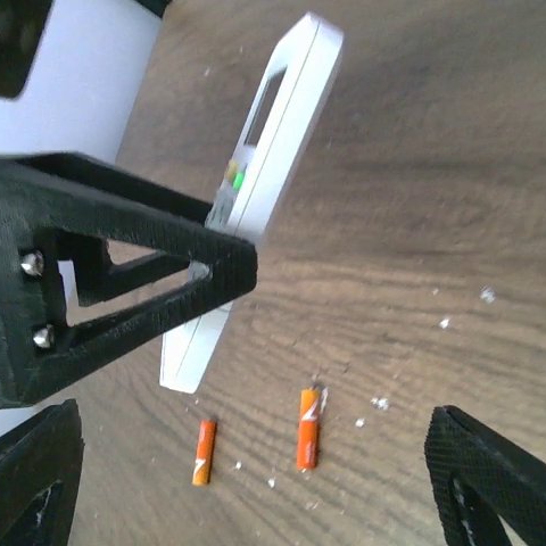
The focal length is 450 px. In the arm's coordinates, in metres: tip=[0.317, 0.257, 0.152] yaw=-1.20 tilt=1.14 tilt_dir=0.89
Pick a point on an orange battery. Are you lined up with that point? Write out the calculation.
Orange battery: pixel (200, 477)
Where the gripper would land if lowered vertically: (513, 463)
Offset right in the picture ≈ -0.203 m
Offset up in the picture ≈ 0.000 m
Picture right, in the arm's axes = (cos(yaw), sin(yaw)) = (cos(-1.20), sin(-1.20)) = (0.362, -0.932)
Picture up, in the arm's axes = (-sin(yaw), cos(yaw)) = (0.932, 0.362)
Move = offset right * picture right + offset up * picture up = -0.203 * (0.362, -0.932) + 0.000 * (0.932, 0.362) = (-0.073, 0.189) m
New position = tip + move = (0.317, 0.257) + (-0.073, 0.189) = (0.244, 0.446) m
Distance to move = sqrt((-0.073)^2 + 0.189^2) = 0.203 m
Lined up (within 0.02 m)? 0.203 >= 0.02, so no
